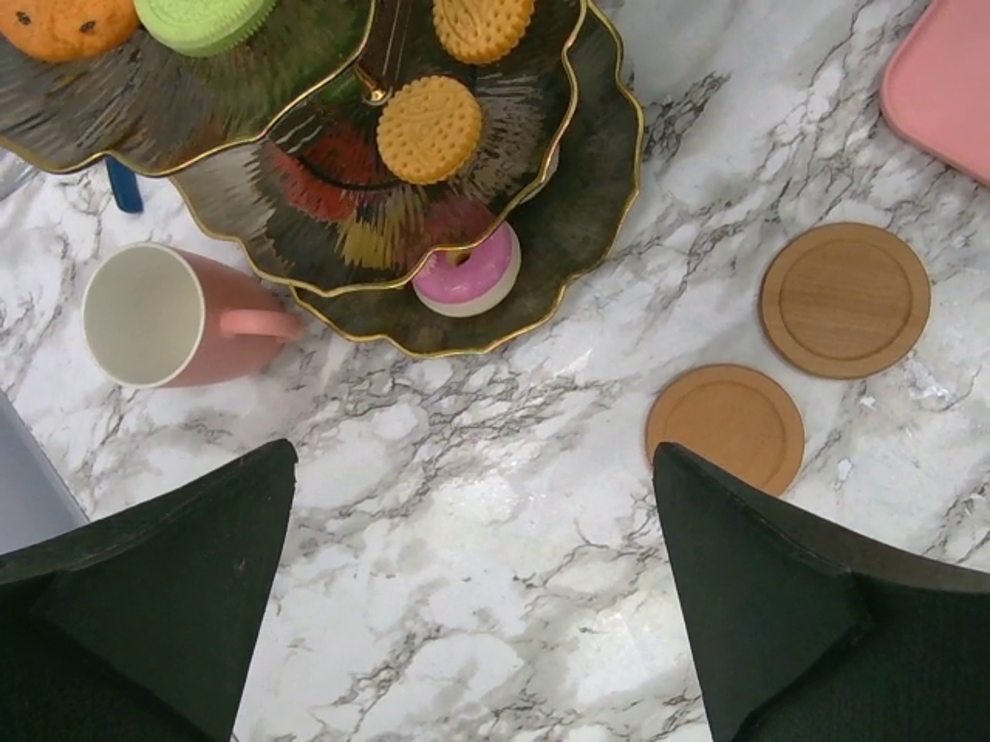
[request] Distance from the end of the fingers to the round yellow cookie at (430, 122), please.
[a] 4.2 inches
[b] 6.9 inches
[reply] b
[request] What forward distance along the gripper's axis separates the fingertips from the pink tray at (936, 81)?
[a] 2.6 inches
[b] 20.4 inches
[c] 5.2 inches
[d] 10.3 inches
[reply] d
[request] Tell me the sideways offset of the pink tray at (936, 81) relative to the end effector.
[a] 9.9 inches right
[b] 9.9 inches left
[reply] a
